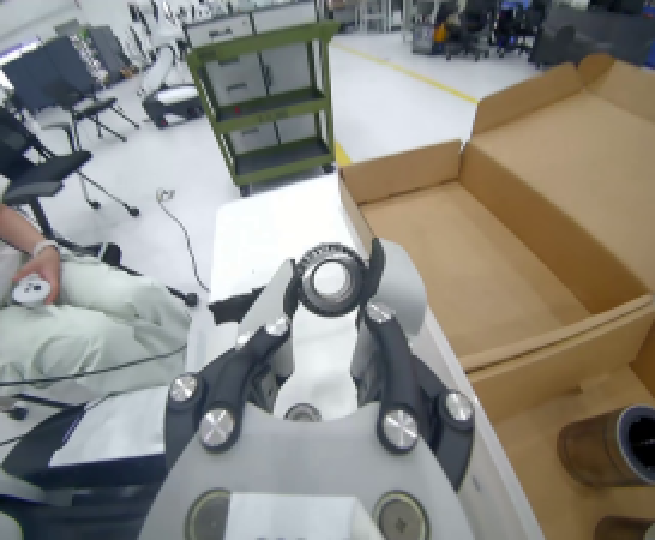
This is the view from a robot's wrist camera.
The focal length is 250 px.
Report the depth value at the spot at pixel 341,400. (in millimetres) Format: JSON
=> {"answer_mm": 238}
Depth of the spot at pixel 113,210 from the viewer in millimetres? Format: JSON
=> {"answer_mm": 1723}
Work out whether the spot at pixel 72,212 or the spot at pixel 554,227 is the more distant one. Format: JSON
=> {"answer": "spot at pixel 72,212"}
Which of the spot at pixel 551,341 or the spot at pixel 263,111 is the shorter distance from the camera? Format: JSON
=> {"answer": "spot at pixel 551,341"}
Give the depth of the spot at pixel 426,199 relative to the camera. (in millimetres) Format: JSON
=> {"answer_mm": 393}
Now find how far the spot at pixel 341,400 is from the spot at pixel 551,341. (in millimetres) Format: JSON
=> {"answer_mm": 186}
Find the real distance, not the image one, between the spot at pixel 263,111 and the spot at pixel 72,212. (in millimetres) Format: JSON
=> {"answer_mm": 1771}
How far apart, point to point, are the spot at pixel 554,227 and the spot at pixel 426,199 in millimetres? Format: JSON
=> {"answer_mm": 174}
